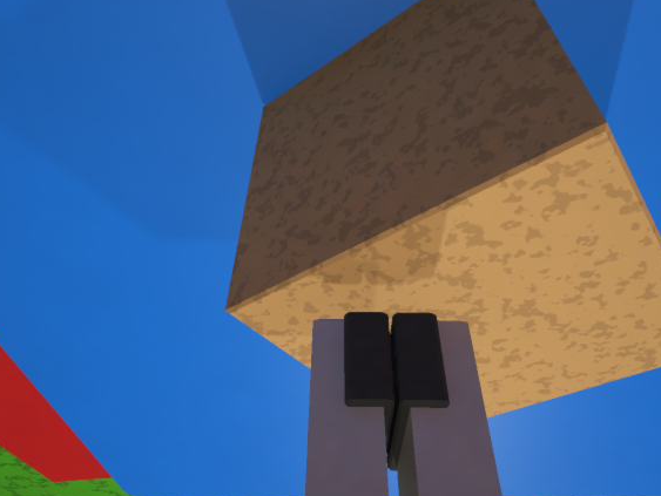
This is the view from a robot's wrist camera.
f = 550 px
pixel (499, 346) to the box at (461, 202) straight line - 5 cm.
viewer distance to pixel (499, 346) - 13 cm.
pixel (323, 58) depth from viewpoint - 16 cm.
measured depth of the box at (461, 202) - 9 cm.
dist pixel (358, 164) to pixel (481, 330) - 5 cm.
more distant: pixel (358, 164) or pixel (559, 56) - Pixel (358, 164).
